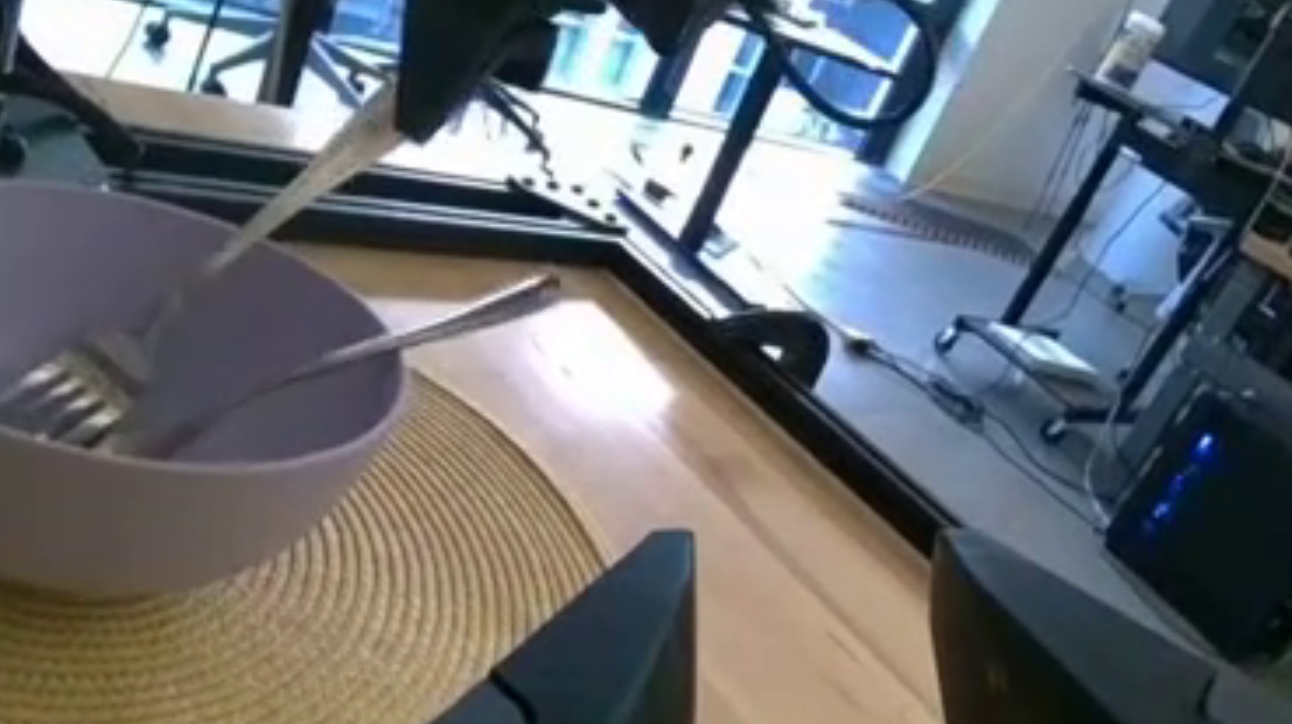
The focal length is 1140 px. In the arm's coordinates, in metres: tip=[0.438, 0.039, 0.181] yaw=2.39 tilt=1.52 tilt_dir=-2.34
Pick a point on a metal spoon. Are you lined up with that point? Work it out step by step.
Metal spoon: at (421, 334)
Spot straight below the gripper: below the picture
Offset right in the picture ~ -0.074 m
Offset up in the picture ~ 0.233 m
Picture right, in the arm's axes = (cos(yaw), sin(yaw)) = (cos(2.39), sin(2.39)) = (-0.731, 0.683)
Picture up, in the arm's axes = (-sin(yaw), cos(yaw)) = (-0.683, -0.731)
Move = offset right * picture right + offset up * picture up = -0.074 * (-0.731, 0.683) + 0.233 * (-0.683, -0.731) = (-0.105, -0.221) m
Target = tip + move = (0.438, 0.039) + (-0.105, -0.221) = (0.333, -0.182) m
Length of the move = sqrt((-0.105)**2 + (-0.221)**2) = 0.245 m
Lined up (within 0.02 m)? 0.245 >= 0.02, so no
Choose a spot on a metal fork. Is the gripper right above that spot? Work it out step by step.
Metal fork: at (92, 382)
Spot straight below the gripper: below the picture
Offset right in the picture ~ -0.170 m
Offset up in the picture ~ 0.241 m
Picture right, in the arm's axes = (cos(yaw), sin(yaw)) = (cos(2.39), sin(2.39)) = (-0.731, 0.683)
Picture up, in the arm's axes = (-sin(yaw), cos(yaw)) = (-0.683, -0.731)
Move = offset right * picture right + offset up * picture up = -0.170 * (-0.731, 0.683) + 0.241 * (-0.683, -0.731) = (-0.040, -0.292) m
Target = tip + move = (0.438, 0.039) + (-0.040, -0.292) = (0.398, -0.253) m
Length of the move = sqrt((-0.040)**2 + (-0.292)**2) = 0.295 m
Lined up (within 0.02 m)? 0.295 >= 0.02, so no
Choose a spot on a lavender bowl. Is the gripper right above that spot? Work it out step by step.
Lavender bowl: at (106, 508)
Spot straight below the gripper: below the picture
Offset right in the picture ~ -0.119 m
Offset up in the picture ~ 0.134 m
Picture right, in the arm's axes = (cos(yaw), sin(yaw)) = (cos(2.39), sin(2.39)) = (-0.731, 0.683)
Picture up, in the arm's axes = (-sin(yaw), cos(yaw)) = (-0.683, -0.731)
Move = offset right * picture right + offset up * picture up = -0.119 * (-0.731, 0.683) + 0.134 * (-0.683, -0.731) = (-0.005, -0.179) m
Target = tip + move = (0.438, 0.039) + (-0.005, -0.179) = (0.433, -0.140) m
Length of the move = sqrt((-0.005)**2 + (-0.179)**2) = 0.179 m
Lined up (within 0.02 m)? 0.179 >= 0.02, so no
